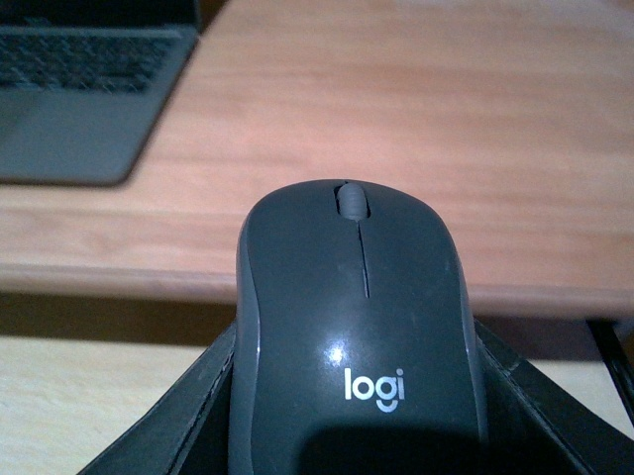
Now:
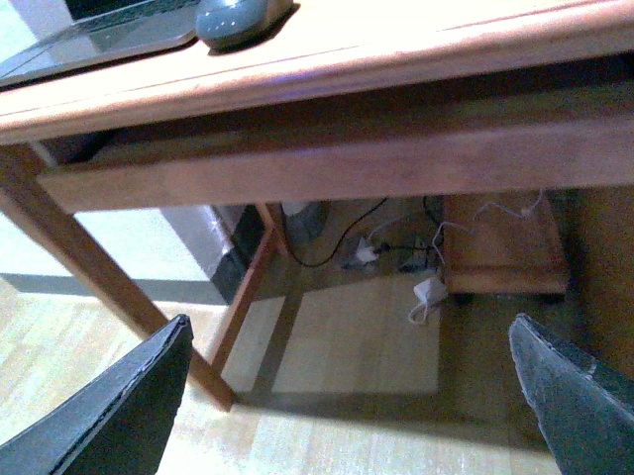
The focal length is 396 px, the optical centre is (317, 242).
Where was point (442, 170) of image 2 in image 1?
hidden
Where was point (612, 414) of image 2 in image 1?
on the gripper
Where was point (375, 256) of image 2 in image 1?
hidden
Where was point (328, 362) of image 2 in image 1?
hidden
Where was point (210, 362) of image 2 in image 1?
hidden
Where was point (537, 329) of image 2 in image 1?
on the gripper
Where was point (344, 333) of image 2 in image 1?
hidden
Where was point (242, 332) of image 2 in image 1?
hidden
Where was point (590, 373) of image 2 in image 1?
on the gripper
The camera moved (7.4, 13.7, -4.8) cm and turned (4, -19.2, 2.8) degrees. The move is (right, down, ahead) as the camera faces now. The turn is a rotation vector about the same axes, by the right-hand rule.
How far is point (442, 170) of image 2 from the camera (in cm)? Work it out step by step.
Same point in image 1: hidden, so can't triangulate
Estimated depth ≈ 25.6 cm
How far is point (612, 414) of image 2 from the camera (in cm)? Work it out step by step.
Same point in image 1: it moves with the camera, so can't triangulate
Estimated depth ≈ 7.1 cm
